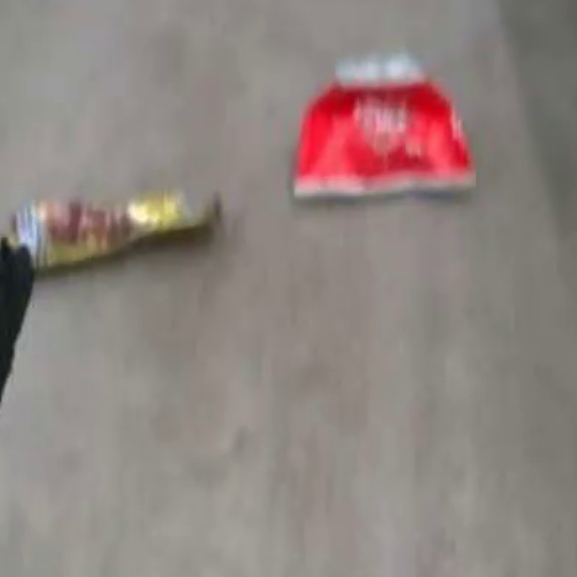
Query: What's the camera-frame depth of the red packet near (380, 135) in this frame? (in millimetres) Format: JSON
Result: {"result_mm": 647}
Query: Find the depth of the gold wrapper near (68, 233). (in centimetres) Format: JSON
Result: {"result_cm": 61.7}
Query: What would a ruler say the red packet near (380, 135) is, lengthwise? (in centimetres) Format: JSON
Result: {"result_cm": 14.5}
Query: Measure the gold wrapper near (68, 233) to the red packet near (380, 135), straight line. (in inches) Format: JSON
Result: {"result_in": 11.2}
